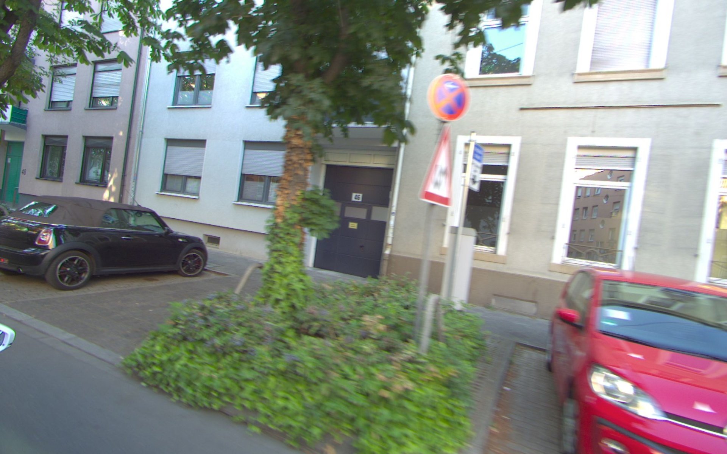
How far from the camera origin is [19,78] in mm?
6754

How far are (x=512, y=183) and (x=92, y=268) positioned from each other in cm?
837

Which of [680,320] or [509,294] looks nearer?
[680,320]

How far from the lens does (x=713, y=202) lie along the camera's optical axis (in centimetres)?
696

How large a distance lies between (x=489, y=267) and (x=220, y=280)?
600 centimetres

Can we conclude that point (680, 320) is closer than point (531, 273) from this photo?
Yes

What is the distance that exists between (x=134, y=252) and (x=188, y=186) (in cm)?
675

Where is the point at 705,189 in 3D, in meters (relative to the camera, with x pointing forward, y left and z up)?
(6.99, -6.38, 0.86)

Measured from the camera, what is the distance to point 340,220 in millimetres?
4130

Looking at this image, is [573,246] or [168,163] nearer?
[573,246]

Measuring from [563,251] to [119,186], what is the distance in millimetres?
15264

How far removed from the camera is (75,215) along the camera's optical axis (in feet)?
20.0

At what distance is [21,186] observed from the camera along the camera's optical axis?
57.5 ft

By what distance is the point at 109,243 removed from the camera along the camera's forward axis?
6.46 m

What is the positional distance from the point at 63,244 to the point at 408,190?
6.99 meters

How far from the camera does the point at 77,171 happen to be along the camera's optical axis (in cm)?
1562

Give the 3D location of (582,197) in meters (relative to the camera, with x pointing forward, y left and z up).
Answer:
(14.51, -8.46, 1.49)

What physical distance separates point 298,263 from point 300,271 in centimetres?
10

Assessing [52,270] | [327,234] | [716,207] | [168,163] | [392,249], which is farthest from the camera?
[168,163]

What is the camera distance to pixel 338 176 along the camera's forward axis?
11.1 metres

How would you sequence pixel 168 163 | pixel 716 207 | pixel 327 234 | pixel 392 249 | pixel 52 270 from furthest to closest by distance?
1. pixel 168 163
2. pixel 392 249
3. pixel 716 207
4. pixel 52 270
5. pixel 327 234

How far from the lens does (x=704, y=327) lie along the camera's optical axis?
12.5 ft

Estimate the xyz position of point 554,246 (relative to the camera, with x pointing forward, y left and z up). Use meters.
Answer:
(8.06, -4.09, -0.19)
